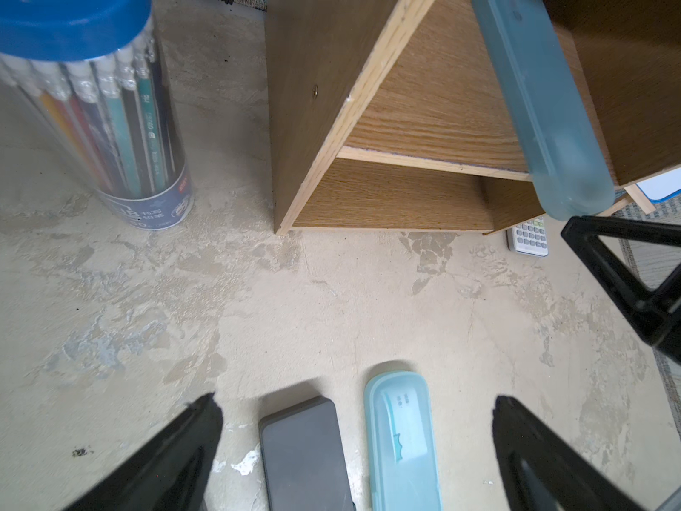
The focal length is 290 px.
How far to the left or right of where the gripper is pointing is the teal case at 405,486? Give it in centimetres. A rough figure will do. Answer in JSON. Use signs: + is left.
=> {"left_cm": -4}
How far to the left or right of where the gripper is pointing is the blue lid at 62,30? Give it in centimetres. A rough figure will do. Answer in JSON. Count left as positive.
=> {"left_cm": 10}
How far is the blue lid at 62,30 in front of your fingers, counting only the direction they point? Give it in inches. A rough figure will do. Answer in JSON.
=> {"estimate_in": 2}
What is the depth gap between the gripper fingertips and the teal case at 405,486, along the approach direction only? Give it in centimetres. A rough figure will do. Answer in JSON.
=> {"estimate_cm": 9}
